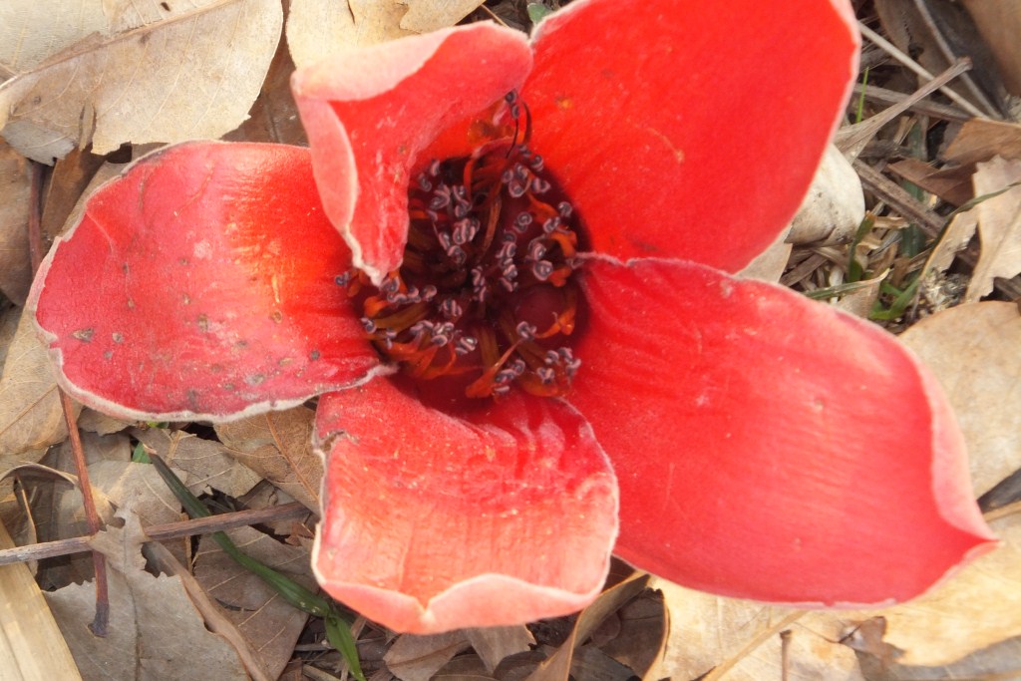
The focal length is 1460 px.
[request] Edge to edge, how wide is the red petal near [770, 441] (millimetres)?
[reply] around 56 mm
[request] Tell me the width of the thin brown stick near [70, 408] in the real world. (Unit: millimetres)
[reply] around 3 mm
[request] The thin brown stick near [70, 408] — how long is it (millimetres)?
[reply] around 104 mm
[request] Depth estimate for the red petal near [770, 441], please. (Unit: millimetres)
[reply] around 257 mm
